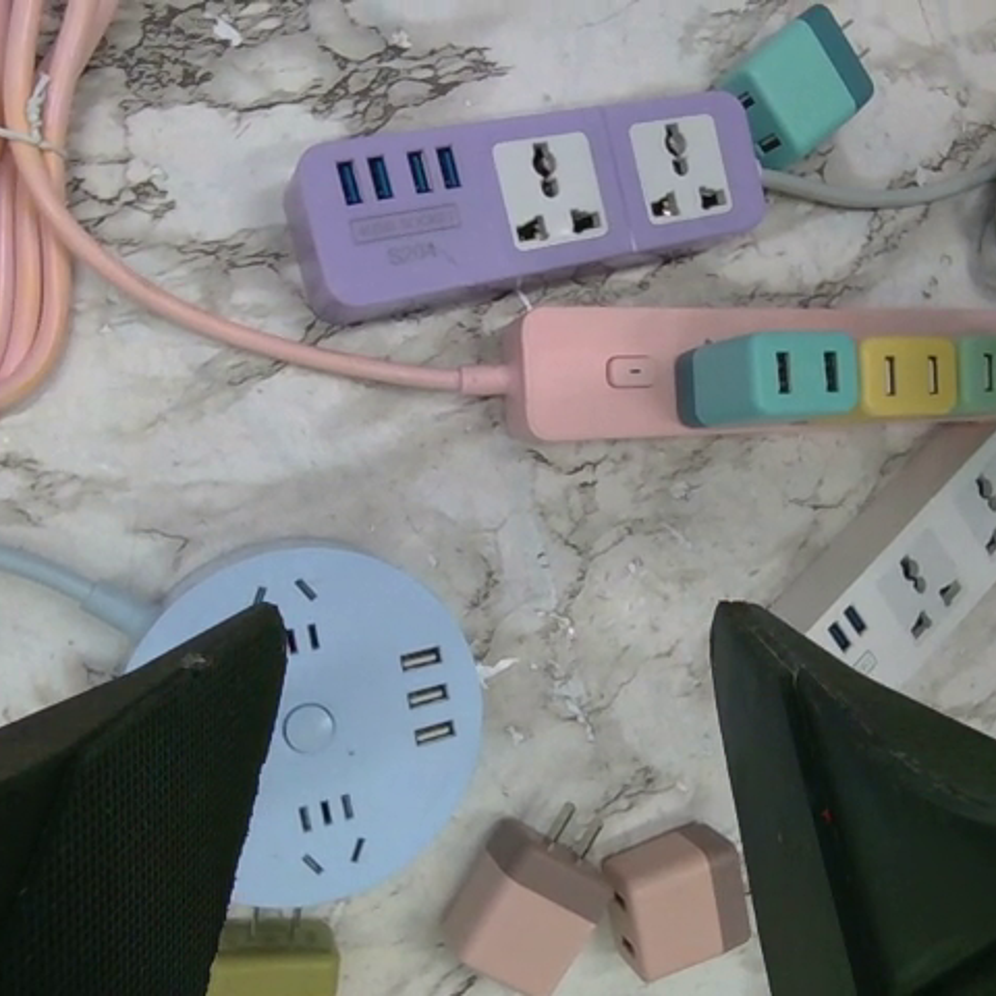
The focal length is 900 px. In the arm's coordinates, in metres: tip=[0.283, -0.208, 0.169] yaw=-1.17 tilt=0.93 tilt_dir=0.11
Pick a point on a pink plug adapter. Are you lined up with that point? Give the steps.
Pink plug adapter: at (590, 357)
Spot straight below the gripper: (356, 569)
Error right in the image ≈ 0.076 m
Error up in the image ≈ 0.068 m
Image right, in the arm's axes = (cos(yaw), sin(yaw)) = (cos(-1.17), sin(-1.17)) = (0.390, -0.921)
Image up, in the arm's axes = (-sin(yaw), cos(yaw)) = (0.921, 0.390)
Move = error right × image right + error up × image up = 0.076 × (0.390, -0.921) + 0.068 × (0.921, 0.390) = (0.092, -0.043) m
Goal = tip + move = (0.283, -0.208) + (0.092, -0.043) = (0.375, -0.251) m
Length of the move = √(0.092² + (-0.043)²) = 0.102 m
Lined up (within 0.02 m)? 0.102 ≥ 0.02, so no
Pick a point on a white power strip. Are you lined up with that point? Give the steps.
White power strip: at (945, 528)
Spot straight below the gripper: (356, 569)
Error right in the image ≈ 0.229 m
Error up in the image ≈ 0.009 m
Image right, in the arm's axes = (cos(yaw), sin(yaw)) = (cos(-1.17), sin(-1.17)) = (0.390, -0.921)
Image up, in the arm's axes = (-sin(yaw), cos(yaw)) = (0.921, 0.390)
Move = error right × image right + error up × image up = 0.229 × (0.390, -0.921) + 0.009 × (0.921, 0.390) = (0.098, -0.207) m
Goal = tip + move = (0.283, -0.208) + (0.098, -0.207) = (0.381, -0.415) m
Length of the move = √(0.098² + (-0.207)²) = 0.229 m
Lined up (within 0.02 m)? 0.229 ≥ 0.02, so no
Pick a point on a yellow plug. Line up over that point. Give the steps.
Yellow plug: at (909, 364)
Spot straight below the gripper: (356, 569)
Error right in the image ≈ 0.168 m
Error up in the image ≈ 0.064 m
Image right, in the arm's axes = (cos(yaw), sin(yaw)) = (cos(-1.17), sin(-1.17)) = (0.390, -0.921)
Image up, in the arm's axes = (-sin(yaw), cos(yaw)) = (0.921, 0.390)
Move = error right × image right + error up × image up = 0.168 × (0.390, -0.921) + 0.064 × (0.921, 0.390) = (0.124, -0.130) m
Goal = tip + move = (0.283, -0.208) + (0.124, -0.130) = (0.407, -0.338) m
Length of the move = √(0.124² + (-0.130)²) = 0.180 m
Lined up before the move (within 0.02 m)? 0.180 ≥ 0.02, so no
